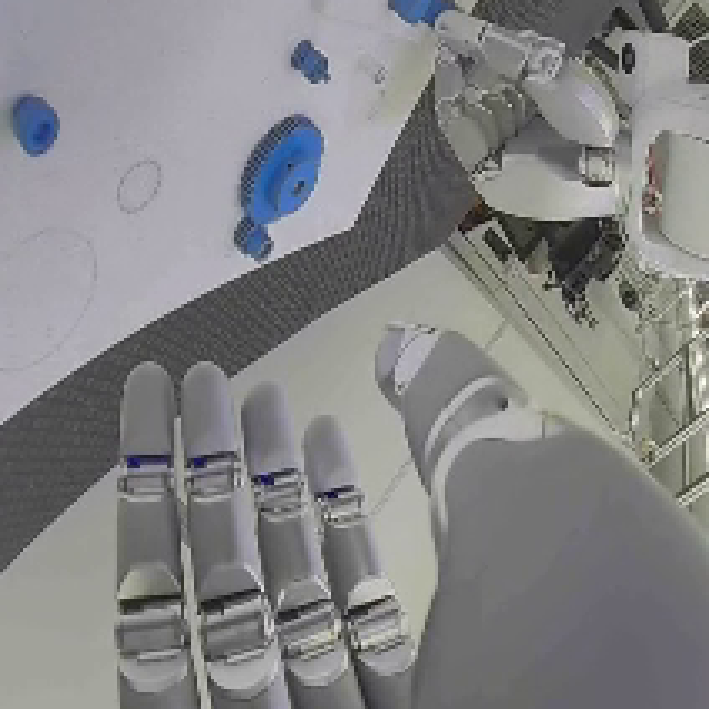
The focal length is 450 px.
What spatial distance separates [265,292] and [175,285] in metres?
0.140

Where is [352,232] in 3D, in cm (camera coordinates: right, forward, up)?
(-0.4, 52.0, 11.0)

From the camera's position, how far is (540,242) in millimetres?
1951

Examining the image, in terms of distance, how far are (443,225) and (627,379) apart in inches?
77.16

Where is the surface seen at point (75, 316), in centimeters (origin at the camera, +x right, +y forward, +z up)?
(-15.8, 24.4, 2.5)

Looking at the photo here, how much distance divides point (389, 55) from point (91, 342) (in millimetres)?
249

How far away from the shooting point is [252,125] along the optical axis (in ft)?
0.890

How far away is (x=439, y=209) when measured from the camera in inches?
27.62

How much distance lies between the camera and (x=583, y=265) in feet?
5.862

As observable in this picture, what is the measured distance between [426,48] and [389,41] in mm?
53

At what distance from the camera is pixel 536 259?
1.961 m

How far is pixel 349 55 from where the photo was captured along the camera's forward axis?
0.958 feet

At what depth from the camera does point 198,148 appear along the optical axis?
9.81 inches

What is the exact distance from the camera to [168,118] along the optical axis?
0.217 m

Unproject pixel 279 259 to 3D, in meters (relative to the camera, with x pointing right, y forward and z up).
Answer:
(-0.070, 0.426, 0.071)

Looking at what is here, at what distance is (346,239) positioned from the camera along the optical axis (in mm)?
517
